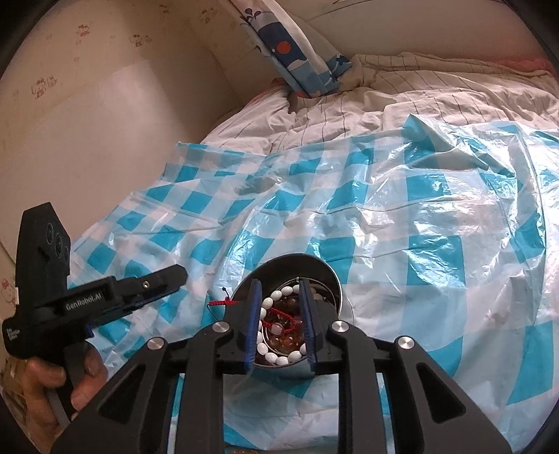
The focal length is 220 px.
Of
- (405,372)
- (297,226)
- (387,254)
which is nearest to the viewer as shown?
(405,372)

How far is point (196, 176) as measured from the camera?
0.517 metres

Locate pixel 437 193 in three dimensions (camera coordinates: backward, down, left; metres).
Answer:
(-0.199, -0.047, -0.184)

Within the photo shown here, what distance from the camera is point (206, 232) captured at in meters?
0.391

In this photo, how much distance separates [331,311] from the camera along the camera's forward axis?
3.71 inches

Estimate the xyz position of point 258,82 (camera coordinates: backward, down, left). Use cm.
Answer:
(-89.2, -77.3, 11.4)

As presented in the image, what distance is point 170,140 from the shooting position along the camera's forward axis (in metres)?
0.744

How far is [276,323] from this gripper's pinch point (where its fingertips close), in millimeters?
48

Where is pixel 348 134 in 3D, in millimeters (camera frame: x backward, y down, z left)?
(-426, -222, -151)

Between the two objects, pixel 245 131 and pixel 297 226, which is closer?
pixel 297 226

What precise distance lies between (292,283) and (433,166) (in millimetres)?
256

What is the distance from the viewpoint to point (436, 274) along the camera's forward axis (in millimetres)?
144

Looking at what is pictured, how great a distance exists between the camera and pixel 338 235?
0.233 meters

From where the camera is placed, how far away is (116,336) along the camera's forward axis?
247mm

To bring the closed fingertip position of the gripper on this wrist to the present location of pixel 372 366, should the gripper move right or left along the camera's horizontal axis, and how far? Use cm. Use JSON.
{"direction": "right", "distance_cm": 2.9}

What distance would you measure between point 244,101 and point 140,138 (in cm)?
61.4

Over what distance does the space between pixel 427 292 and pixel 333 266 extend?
0.096 m

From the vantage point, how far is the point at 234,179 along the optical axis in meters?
0.480

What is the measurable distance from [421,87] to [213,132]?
2.191 ft

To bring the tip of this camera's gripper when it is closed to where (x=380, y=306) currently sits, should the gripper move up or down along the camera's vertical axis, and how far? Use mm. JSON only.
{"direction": "down", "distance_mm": 23}

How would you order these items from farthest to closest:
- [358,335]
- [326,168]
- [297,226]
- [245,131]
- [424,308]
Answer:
[245,131] > [326,168] > [297,226] > [424,308] > [358,335]

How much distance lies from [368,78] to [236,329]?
3.024 ft

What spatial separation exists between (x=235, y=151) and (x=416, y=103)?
1.562ft

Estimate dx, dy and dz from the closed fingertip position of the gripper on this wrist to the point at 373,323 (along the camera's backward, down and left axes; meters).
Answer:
(-0.021, 0.035, -0.073)

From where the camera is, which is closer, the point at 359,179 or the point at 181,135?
the point at 359,179

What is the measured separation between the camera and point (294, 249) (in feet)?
0.818
